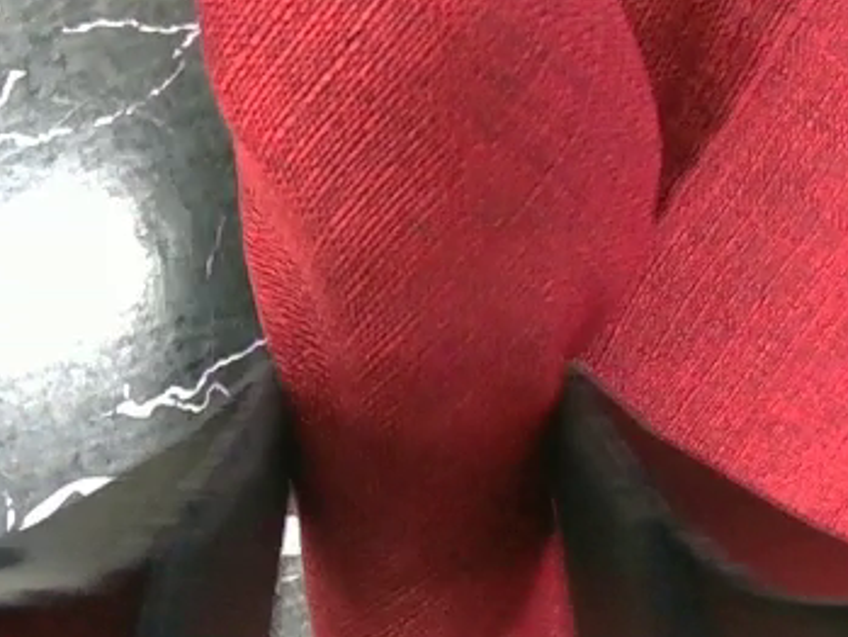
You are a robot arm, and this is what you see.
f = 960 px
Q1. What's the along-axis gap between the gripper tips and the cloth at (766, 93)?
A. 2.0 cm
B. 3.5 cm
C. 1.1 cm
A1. B

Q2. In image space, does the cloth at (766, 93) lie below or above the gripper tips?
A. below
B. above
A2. B

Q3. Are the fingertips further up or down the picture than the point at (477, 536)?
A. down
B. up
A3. B

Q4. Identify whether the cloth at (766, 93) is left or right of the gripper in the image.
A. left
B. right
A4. B

